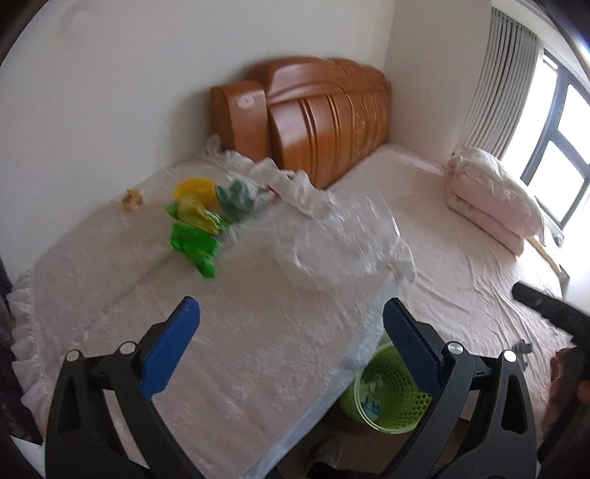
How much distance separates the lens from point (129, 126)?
38.4 cm

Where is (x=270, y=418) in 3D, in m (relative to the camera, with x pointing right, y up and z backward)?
(-0.024, -0.200, -0.196)

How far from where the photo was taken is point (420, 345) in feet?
0.234

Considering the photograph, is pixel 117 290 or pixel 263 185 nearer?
pixel 117 290

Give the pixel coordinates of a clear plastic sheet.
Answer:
(332, 228)

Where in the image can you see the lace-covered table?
[229,369]

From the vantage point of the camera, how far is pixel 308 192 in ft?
1.516

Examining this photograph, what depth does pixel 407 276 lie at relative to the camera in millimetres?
362

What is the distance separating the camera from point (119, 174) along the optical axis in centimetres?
42.2

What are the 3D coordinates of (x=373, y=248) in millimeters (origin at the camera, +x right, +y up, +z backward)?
(133, -14, -349)

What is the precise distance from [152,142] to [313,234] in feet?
1.531

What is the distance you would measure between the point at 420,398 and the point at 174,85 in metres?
1.092

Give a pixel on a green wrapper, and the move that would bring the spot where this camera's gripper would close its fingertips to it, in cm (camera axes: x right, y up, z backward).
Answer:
[194,247], offset (-14.2, 2.4, -18.2)

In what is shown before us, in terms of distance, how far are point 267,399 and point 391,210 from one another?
37.52 inches

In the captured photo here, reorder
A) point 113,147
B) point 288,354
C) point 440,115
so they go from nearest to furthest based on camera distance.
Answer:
point 288,354
point 113,147
point 440,115

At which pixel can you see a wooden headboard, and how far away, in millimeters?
(325, 111), 768 millimeters

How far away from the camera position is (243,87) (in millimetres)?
493

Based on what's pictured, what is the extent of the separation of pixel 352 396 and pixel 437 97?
1856 mm

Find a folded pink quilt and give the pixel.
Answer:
[490,192]

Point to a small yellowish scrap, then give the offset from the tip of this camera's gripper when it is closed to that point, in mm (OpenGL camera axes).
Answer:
(133, 199), offset (-338, 121, -266)

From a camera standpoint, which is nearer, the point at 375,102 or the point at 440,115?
the point at 375,102

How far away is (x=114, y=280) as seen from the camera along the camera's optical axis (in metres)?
0.288

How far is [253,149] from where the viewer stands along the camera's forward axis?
604 mm
